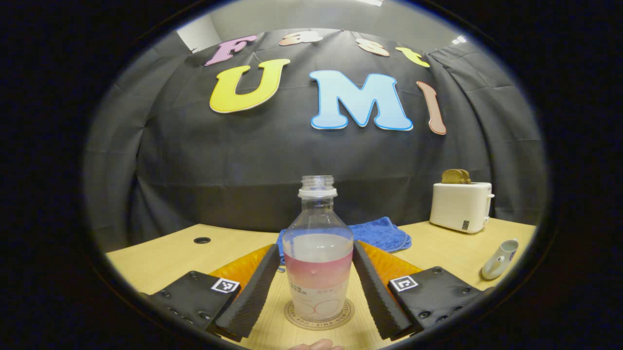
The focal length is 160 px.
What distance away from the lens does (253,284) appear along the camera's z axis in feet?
0.233

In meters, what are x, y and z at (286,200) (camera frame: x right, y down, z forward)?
(-0.083, 0.082, 0.487)

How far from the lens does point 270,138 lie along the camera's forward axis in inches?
18.98

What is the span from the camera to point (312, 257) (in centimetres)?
10.5

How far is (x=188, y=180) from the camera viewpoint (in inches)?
19.02

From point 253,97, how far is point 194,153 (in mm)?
340

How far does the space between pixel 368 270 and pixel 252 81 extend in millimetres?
733

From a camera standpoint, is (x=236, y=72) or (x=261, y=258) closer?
(x=261, y=258)

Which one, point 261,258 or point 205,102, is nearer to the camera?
point 261,258

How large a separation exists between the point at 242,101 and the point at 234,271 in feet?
2.015

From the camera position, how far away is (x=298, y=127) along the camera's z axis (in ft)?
1.583

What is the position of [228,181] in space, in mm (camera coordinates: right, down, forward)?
(-293, 15, 485)

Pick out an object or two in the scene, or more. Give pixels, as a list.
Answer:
- round coaster [292, 316]
- water bottle [318, 253]

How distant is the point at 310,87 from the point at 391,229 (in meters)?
0.613

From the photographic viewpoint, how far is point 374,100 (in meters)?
0.480

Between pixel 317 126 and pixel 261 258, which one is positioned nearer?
pixel 261 258

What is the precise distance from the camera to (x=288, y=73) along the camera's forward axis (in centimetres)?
49.5

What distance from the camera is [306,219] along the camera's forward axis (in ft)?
0.415
